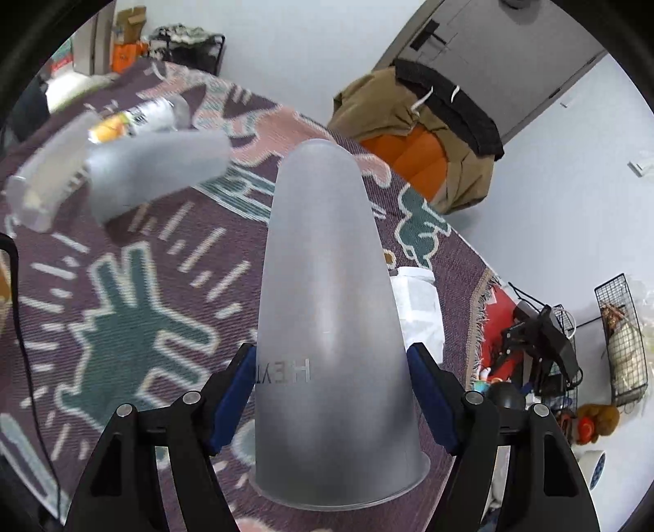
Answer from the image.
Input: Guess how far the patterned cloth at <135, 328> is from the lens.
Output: approx. 16.7 centimeters
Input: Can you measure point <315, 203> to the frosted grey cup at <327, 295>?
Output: approx. 4.8 centimeters
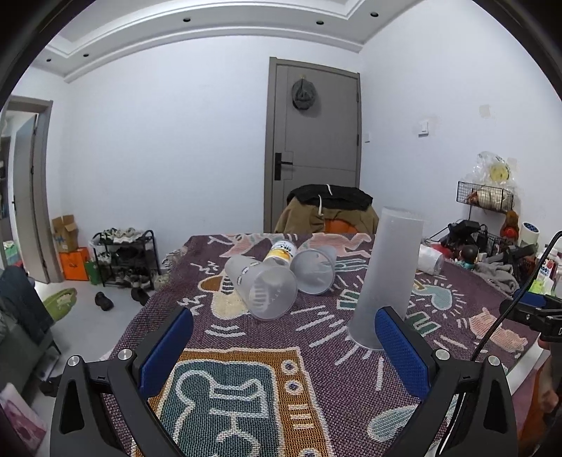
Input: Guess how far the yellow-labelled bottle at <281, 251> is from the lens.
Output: approx. 43.8 centimeters
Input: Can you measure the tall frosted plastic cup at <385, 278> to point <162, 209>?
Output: approx. 189.5 centimeters
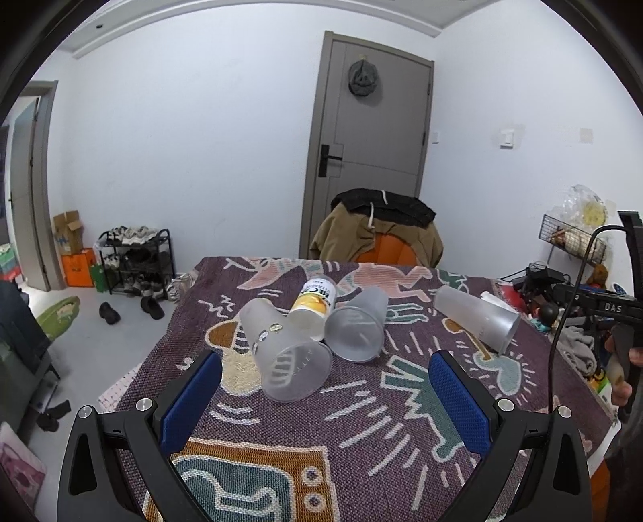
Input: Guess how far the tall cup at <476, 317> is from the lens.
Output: approx. 40.0 centimeters
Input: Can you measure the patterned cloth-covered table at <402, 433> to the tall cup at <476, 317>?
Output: approx. 27.6 centimeters
